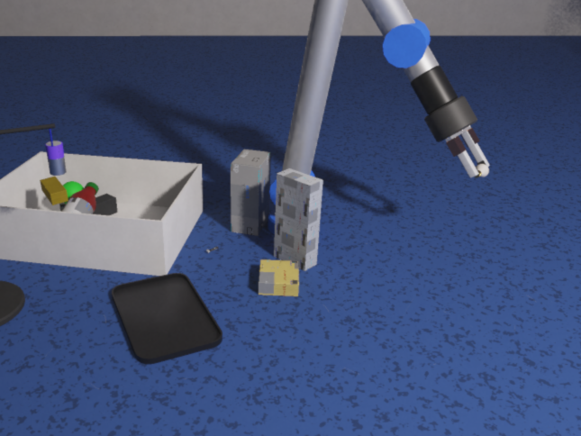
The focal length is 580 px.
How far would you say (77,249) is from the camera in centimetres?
110.9

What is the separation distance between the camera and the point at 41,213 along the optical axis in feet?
3.548

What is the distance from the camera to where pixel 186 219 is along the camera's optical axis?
4.037ft

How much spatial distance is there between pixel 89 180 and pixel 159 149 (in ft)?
1.305

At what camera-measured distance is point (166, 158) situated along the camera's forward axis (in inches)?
66.32

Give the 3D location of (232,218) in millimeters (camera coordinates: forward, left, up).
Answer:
(1274, 128, -1)

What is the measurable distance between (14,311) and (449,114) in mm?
860

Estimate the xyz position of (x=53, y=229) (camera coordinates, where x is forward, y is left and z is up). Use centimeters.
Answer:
(109.5, 46.1, -2.2)

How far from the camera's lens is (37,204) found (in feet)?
4.449

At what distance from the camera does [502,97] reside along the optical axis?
8.033 feet

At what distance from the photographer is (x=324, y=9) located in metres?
1.065

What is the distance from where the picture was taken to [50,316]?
98.1 centimetres

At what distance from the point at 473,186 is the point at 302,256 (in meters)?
0.658

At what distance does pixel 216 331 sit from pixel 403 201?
698mm

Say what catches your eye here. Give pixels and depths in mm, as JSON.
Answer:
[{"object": "block", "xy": [54, 190], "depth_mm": 1190}, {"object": "box", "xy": [297, 217], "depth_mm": 1120}, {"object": "tray", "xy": [165, 318], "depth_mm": 990}, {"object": "battery", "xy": [56, 158], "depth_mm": 891}]

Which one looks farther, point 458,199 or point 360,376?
point 458,199

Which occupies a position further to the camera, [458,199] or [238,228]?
[458,199]
